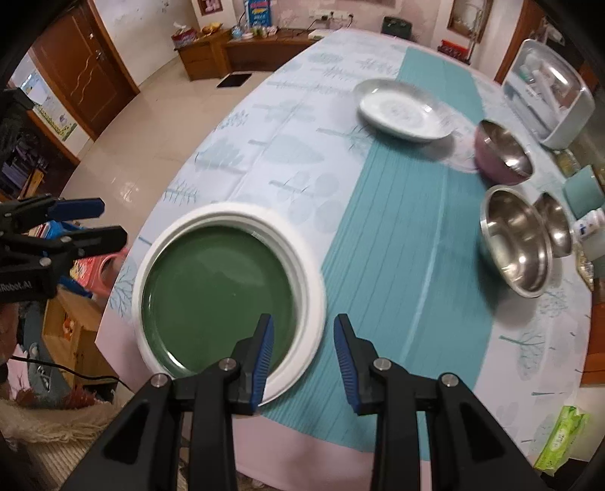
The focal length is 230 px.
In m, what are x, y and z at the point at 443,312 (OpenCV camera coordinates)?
(0.152, 0.057, 0.215)

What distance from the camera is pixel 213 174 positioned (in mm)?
286

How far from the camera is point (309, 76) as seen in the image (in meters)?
0.359

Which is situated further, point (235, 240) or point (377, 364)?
point (235, 240)

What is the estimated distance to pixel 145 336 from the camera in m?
0.203

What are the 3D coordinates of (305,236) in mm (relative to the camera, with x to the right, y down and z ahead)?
(1, -26, 250)

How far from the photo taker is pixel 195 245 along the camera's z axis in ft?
0.789

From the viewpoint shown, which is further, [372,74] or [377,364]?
[372,74]

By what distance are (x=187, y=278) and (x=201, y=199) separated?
10.8 centimetres

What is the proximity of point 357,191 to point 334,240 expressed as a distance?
7.1 centimetres

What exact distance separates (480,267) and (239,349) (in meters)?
0.283

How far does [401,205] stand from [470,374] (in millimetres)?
220

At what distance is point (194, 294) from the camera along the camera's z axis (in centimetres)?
22.5

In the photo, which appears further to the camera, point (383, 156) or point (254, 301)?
point (383, 156)

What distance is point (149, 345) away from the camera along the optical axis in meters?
0.200

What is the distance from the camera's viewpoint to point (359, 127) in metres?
0.301

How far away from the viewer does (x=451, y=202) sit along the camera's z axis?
0.256m

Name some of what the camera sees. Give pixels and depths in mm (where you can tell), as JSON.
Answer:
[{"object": "pale plate", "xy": [403, 111], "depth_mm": 314}, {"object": "purple bowl", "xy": [501, 153]}, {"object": "teal runner", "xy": [397, 264], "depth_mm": 234}]
